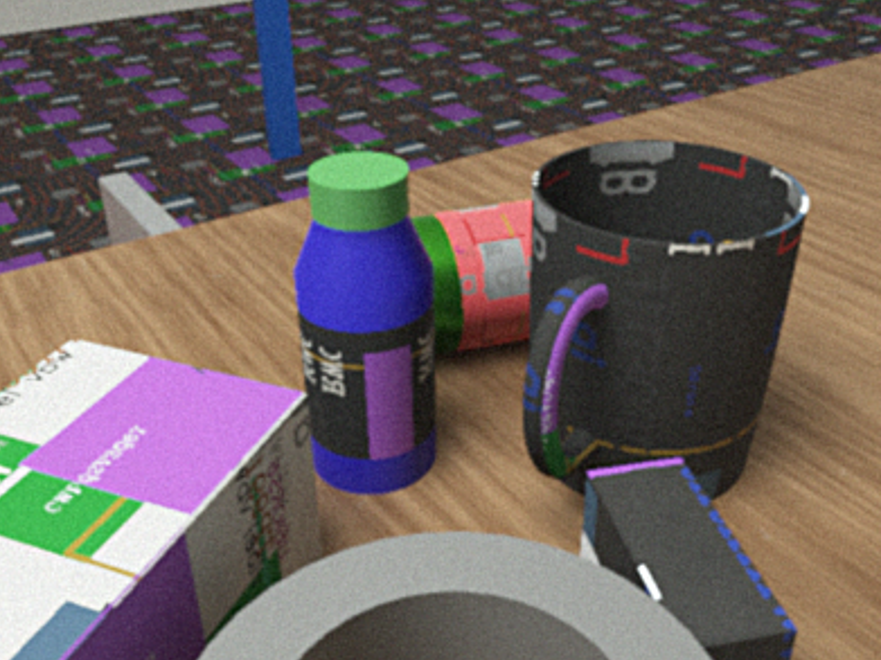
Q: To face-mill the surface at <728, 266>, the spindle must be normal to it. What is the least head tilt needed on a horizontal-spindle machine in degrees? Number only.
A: 0
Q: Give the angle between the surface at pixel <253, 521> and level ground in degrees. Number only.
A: 90
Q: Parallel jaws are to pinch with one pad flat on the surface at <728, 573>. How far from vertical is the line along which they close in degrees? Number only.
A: 0
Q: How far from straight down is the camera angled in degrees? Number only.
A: 59
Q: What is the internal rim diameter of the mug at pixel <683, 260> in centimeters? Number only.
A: 8.0
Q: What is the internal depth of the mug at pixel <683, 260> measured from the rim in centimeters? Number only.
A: 9.0
